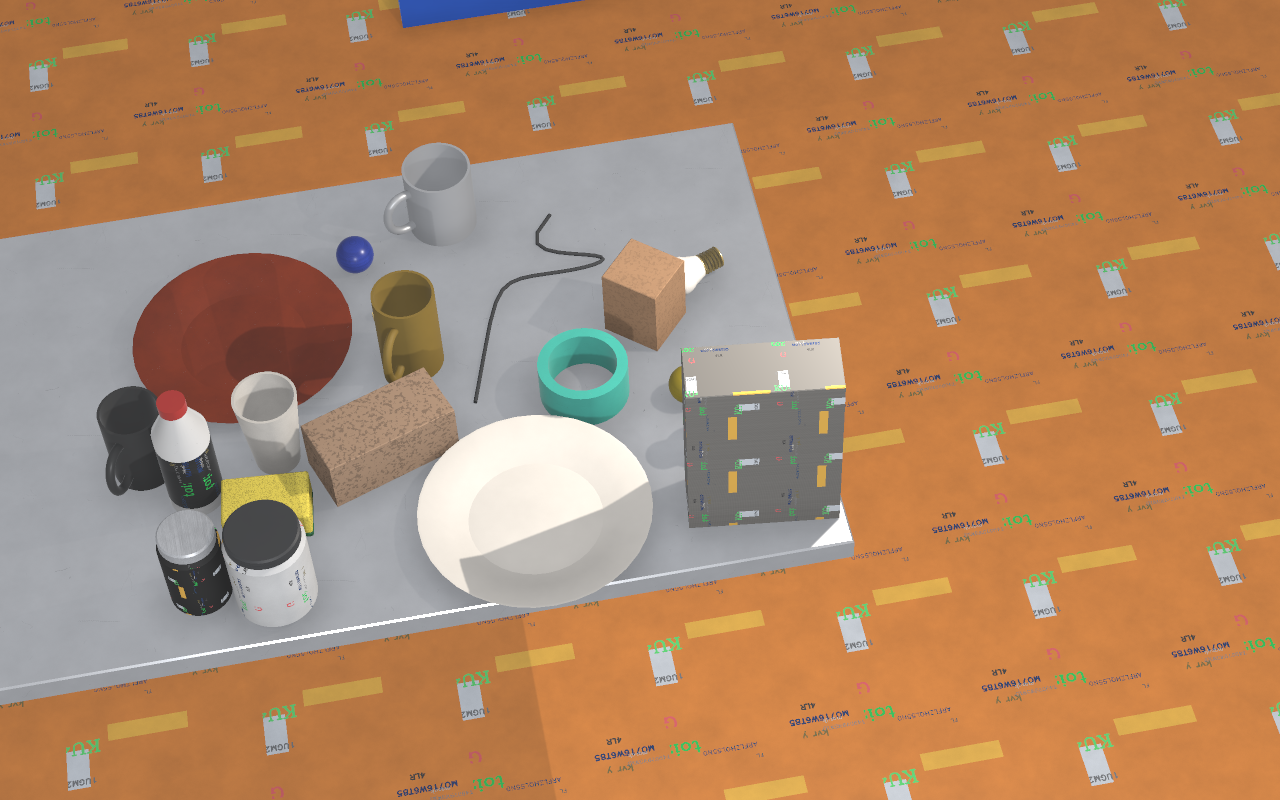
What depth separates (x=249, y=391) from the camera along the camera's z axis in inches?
107.37

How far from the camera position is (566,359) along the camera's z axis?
9.297ft

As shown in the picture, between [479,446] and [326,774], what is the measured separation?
3.227ft

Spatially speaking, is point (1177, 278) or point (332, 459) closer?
point (332, 459)

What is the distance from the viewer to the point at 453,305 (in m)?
2.91

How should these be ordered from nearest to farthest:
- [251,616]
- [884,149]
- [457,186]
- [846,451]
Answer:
[251,616], [457,186], [846,451], [884,149]

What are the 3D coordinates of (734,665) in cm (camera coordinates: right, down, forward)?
(13.6, 38.2, 366.8)

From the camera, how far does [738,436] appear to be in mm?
2583

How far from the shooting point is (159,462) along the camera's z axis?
2682 millimetres

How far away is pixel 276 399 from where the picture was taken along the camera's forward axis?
9.010ft

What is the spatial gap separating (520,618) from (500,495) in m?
1.02

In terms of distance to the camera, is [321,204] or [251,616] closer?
[251,616]

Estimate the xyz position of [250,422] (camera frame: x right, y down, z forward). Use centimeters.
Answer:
(-40.9, 2.4, 267.9)

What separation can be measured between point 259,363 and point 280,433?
180 mm

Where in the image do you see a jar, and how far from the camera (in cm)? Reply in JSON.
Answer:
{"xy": [193, 562], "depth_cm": 258.2}

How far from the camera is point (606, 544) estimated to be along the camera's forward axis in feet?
8.82

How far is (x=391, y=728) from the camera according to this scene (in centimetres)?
362.3

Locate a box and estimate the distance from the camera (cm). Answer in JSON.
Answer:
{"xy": [763, 431], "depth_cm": 257.9}

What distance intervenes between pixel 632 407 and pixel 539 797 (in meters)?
0.93
